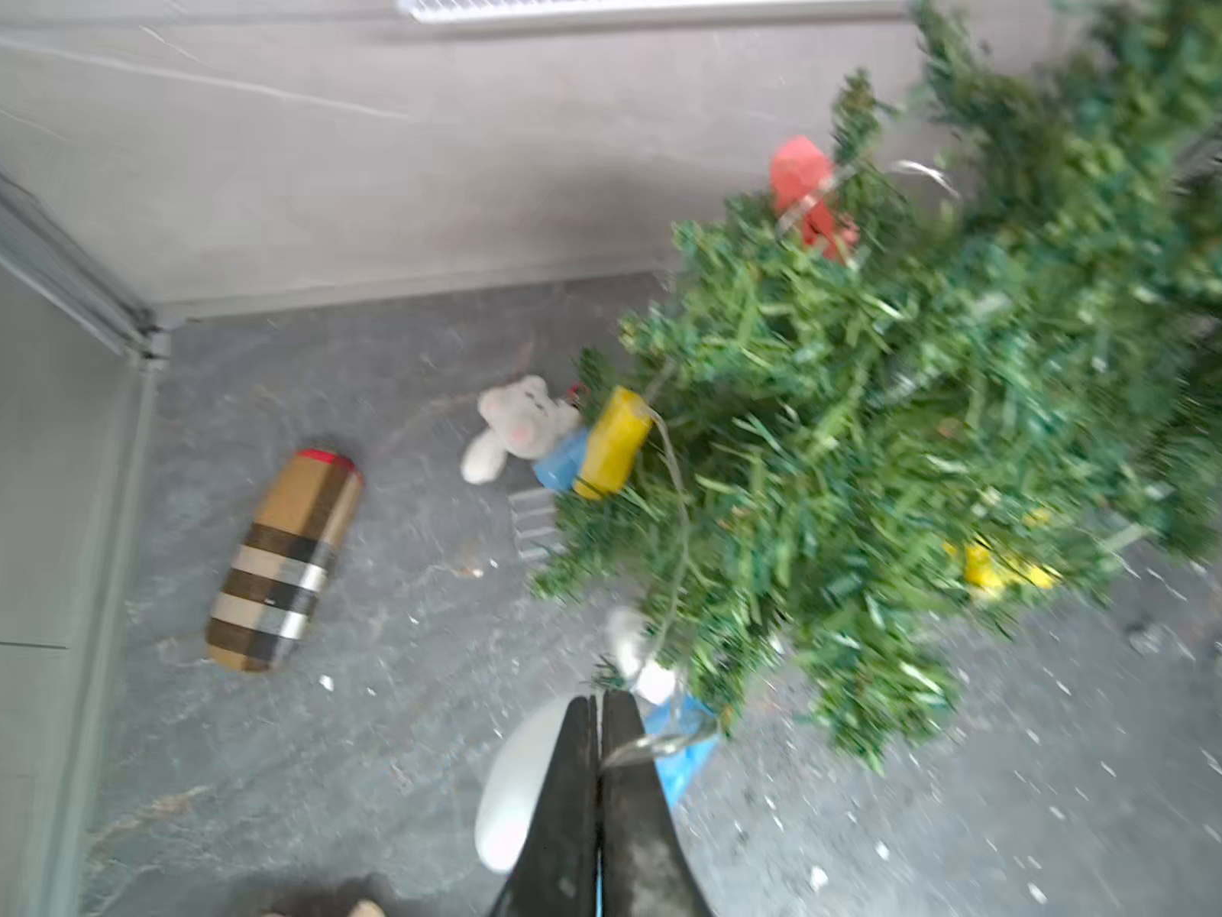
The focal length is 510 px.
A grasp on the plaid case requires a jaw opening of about 6.5 centimetres.
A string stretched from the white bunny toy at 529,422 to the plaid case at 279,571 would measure 21.4 centimetres.
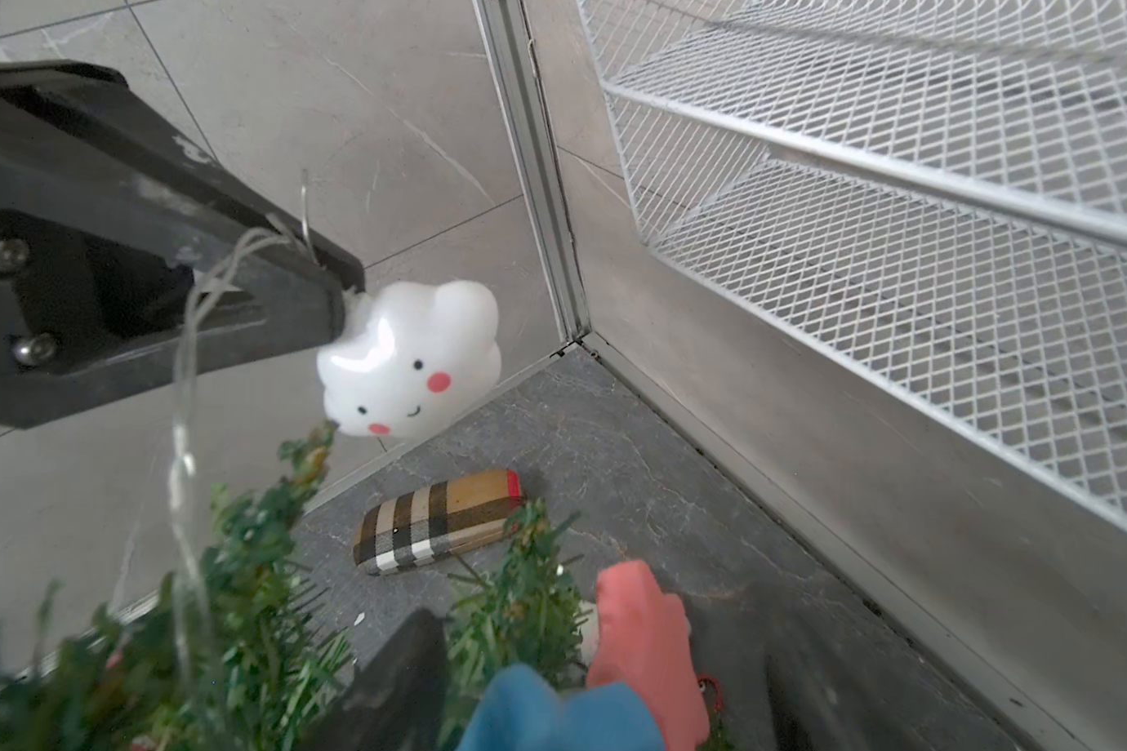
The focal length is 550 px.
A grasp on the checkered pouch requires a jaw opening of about 6.0 centimetres.
